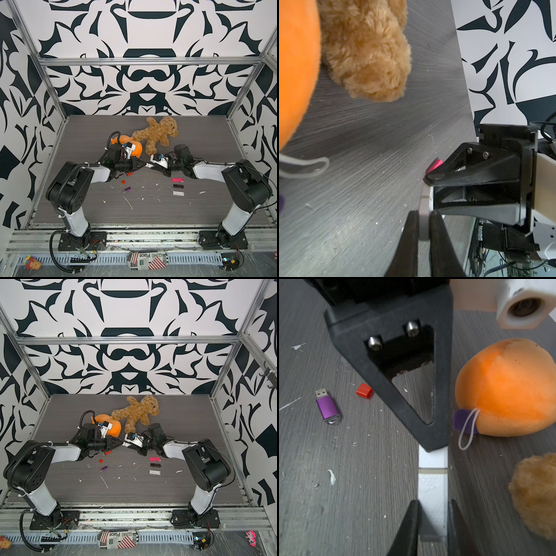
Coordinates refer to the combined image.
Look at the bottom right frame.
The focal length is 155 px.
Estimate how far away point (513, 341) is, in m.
0.167
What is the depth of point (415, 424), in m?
0.089
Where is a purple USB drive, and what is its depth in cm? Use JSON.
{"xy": [327, 407], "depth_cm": 18.9}
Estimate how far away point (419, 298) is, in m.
0.077
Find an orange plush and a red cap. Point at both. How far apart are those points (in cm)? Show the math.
Orange plush: at (509, 387), depth ≈ 14.4 cm
Red cap: at (364, 391), depth ≈ 20.9 cm
Difference across the image ≈ 16.4 cm
Depth difference = 20.9 - 14.4 = 6.5 cm
Total distance = sqrt(difference across the image^2 + depth difference^2) = sqrt(16.4^2 + 6.5^2) = 17.6 cm
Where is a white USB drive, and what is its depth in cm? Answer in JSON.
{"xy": [432, 488], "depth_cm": 9.0}
